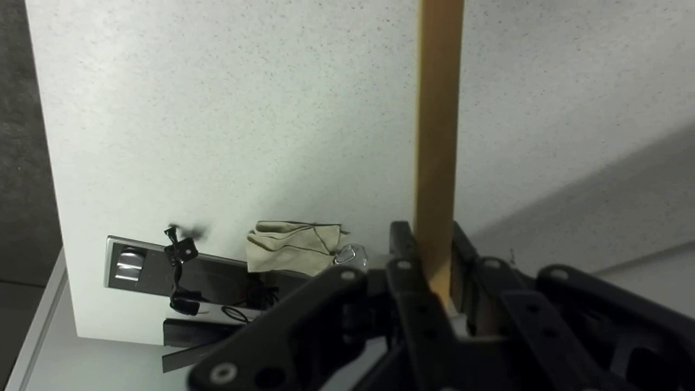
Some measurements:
How far is the wooden cooking stick at [437, 125] from where the picture was taken, in inches? Leave out the unit.

5.2

How far is point [199, 33] from where the picture was taken, in inches? Leave out the unit.

12.7

How far is point [18, 205] from where the picture was taken, in inches? Leave out the unit.

97.2

How far is point [51, 228] from where the picture was taken, in inches? Leave out the unit.

108.2

